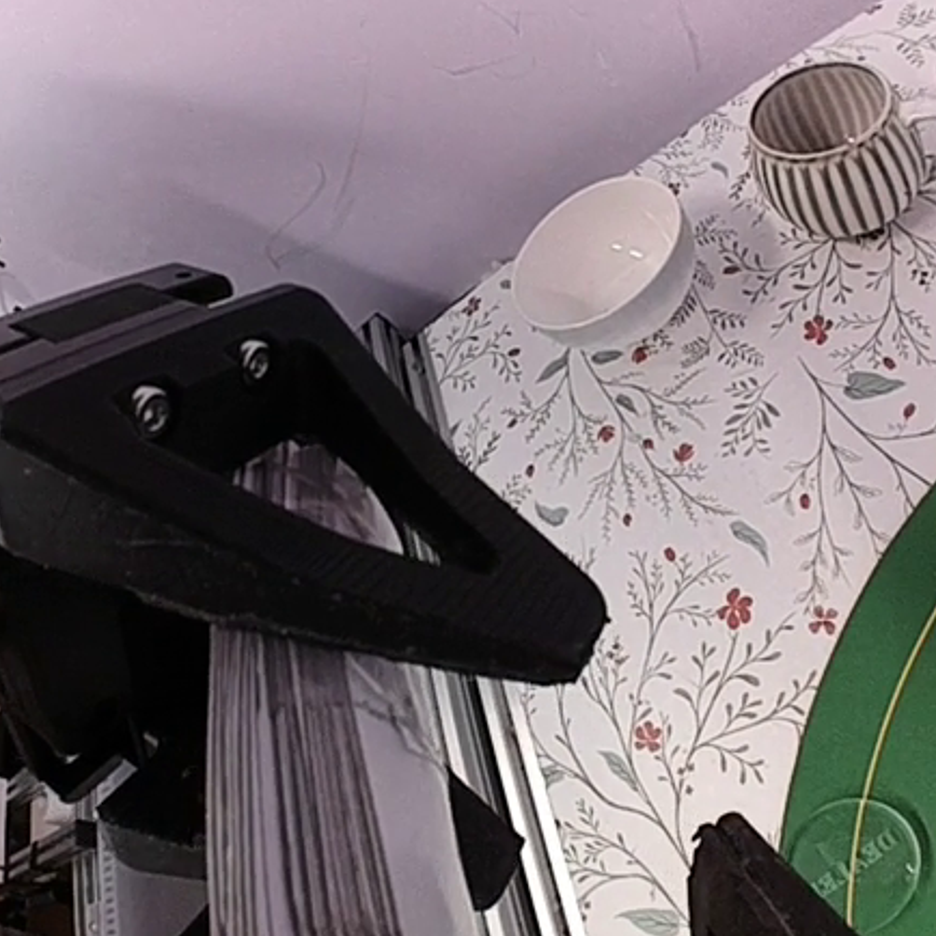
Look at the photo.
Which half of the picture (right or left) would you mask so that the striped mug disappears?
right
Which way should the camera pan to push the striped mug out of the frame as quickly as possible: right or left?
left
